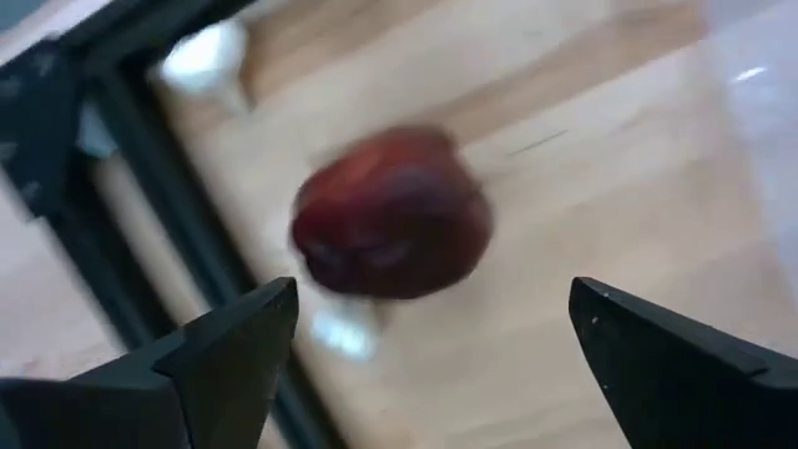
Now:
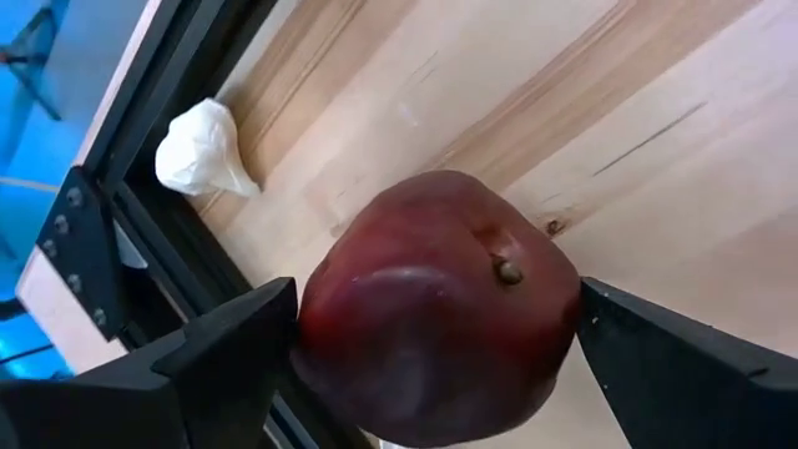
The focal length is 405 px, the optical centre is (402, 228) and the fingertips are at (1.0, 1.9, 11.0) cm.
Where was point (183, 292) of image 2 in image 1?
[149, 186]
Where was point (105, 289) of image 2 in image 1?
[48, 164]
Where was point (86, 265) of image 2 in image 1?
[30, 135]
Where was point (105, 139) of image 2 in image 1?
[102, 22]
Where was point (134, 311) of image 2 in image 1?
[73, 192]
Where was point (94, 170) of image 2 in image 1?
[77, 45]
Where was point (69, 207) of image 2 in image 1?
[29, 75]
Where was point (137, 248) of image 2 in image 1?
[108, 132]
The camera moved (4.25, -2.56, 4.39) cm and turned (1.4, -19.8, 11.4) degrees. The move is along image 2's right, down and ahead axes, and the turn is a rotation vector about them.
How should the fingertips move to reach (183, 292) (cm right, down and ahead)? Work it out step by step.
Match in image 1: (149, 186)
Lens distortion: small
Without the rotation = (149, 186) rotated by (-1.4, 19.8, -11.4) degrees = (312, 232)
Disparity in x = 312 − 183 = 129 px
Pixels from centre = 312 − 402 = -90 px
Depth = (focal length × move right − pixels from centre × move ahead) / disparity = (405 × 4.25 − (-90) × 4.39) / 129 = (1721.25 − (-395.1)) / 129 = 2116.35 / 129 = 16.4 cm
Right of the camera = (x − centre x) × depth / focal length = (183 − 402) × 16.4 / 405 = -8.9 cm
Down from the camera = (y − centre y) × depth / focal length = (292 − 228) × 16.4 / 405 = 2.6 cm
From the fingertips = (right, down, depth) − fingertips = (-8.9, 2.6, 16.4) − (1.0, 1.9, 11.0) = (-9.9, 0.7, 5.4) cm
Between the fingers? no
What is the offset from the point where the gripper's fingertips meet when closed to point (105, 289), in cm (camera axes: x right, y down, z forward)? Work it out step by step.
Match in image 1: (48, 164)
Lens distortion: small
Without the rotation = (48, 164) rotated by (-1.4, 19.8, -11.4) degrees = (240, 231)
Disparity in x = 240 − 105 = 135 px
Pixels from centre = 240 − 402 = -162 px
Depth = (focal length × move right − pixels from centre × move ahead) / disparity = (405 × 4.25 − (-162) × 4.39) / 135 = (1721.25 − (-711.18)) / 135 = 2432.43 / 135 = 18.0 cm
Right of the camera ≈ -13.4 cm
Down from the camera ≈ 2.8 cm
From the fingertips = (right, down, depth) − fingertips = (-13.4, 2.8, 18.0) − (1.0, 1.9, 11.0) = (-14.4, 0.9, 7.0) cm
Between the fingers? no
